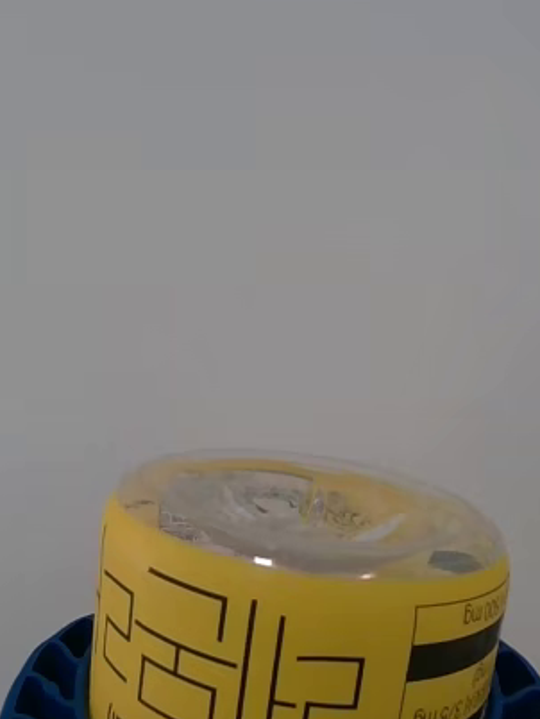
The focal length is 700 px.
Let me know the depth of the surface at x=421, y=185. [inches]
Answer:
11.1 in
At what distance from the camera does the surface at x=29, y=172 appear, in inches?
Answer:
11.6 in
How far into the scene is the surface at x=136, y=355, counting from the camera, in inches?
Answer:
11.2 in
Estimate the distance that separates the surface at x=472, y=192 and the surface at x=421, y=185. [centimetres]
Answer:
2.0 cm
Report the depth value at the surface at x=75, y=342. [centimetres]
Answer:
28.8 cm
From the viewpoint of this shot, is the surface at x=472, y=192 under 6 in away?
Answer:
no
